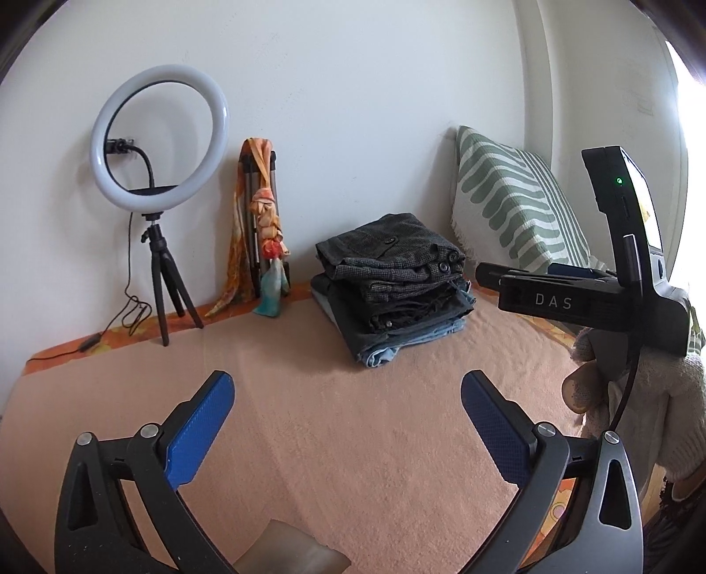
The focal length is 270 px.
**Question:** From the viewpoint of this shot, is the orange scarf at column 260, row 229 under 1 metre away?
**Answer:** Yes

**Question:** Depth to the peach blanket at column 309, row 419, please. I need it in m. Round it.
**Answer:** 0.30 metres

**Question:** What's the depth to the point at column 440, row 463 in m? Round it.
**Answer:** 0.24 metres

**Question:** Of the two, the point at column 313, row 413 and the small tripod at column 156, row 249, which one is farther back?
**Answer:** The small tripod at column 156, row 249

